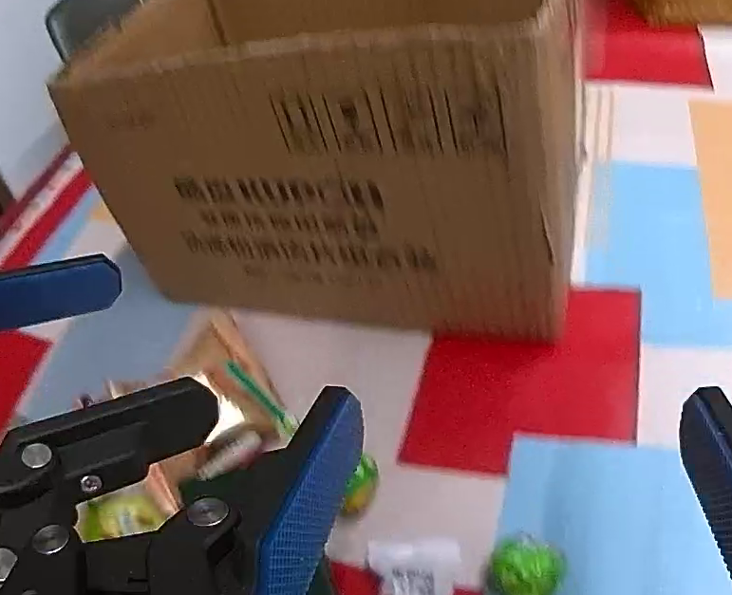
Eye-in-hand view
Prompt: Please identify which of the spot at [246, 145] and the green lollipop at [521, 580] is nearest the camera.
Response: The green lollipop at [521, 580].

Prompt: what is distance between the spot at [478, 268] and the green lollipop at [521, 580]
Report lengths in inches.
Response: 4.7 in.

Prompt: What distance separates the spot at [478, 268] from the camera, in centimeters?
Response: 22.7 cm.

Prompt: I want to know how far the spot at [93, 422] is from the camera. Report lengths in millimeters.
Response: 121 mm.

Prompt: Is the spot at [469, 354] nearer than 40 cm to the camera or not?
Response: Yep.

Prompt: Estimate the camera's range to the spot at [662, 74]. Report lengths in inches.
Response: 15.0 in.

